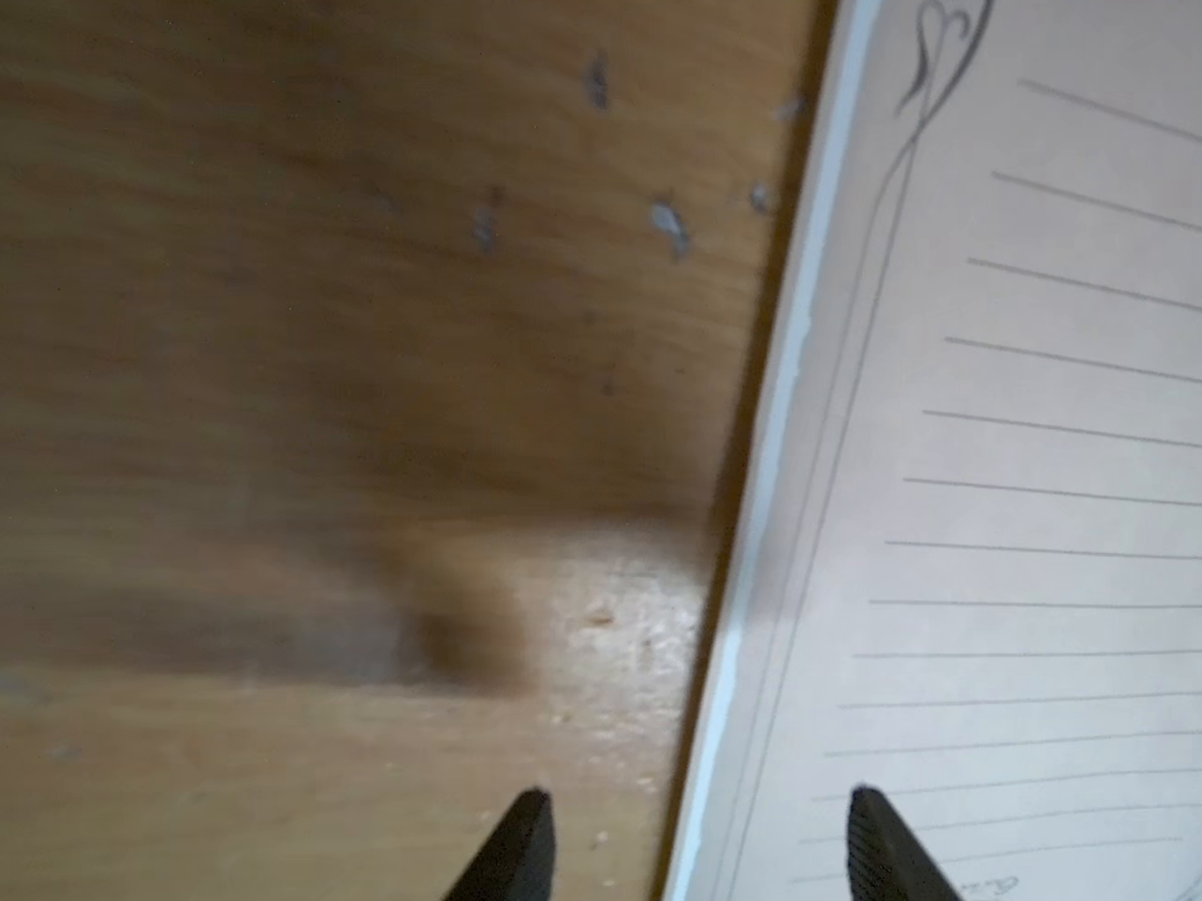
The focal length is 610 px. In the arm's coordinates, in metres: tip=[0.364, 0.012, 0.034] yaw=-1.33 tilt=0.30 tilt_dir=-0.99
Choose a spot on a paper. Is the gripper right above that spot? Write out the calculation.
Paper: at (1155, 359)
Where the gripper would land: (654, 716)
Offset right in the image ~ 0.096 m
Offset up in the image ~ 0.058 m
Image right, in the arm's axes = (cos(yaw), sin(yaw)) = (cos(-1.33), sin(-1.33)) = (0.238, -0.971)
Image up, in the arm's axes = (-sin(yaw), cos(yaw)) = (0.971, 0.238)
Move = offset right * image right + offset up * image up = 0.096 * (0.238, -0.971) + 0.058 * (0.971, 0.238) = (0.079, -0.079) m
Goal = tip + move = (0.364, 0.012) + (0.079, -0.079) = (0.443, -0.067) m
Length of the move = sqrt(0.079**2 + (-0.079)**2) = 0.112 m
Lined up (within 0.02 m)? 0.112 >= 0.02, so no
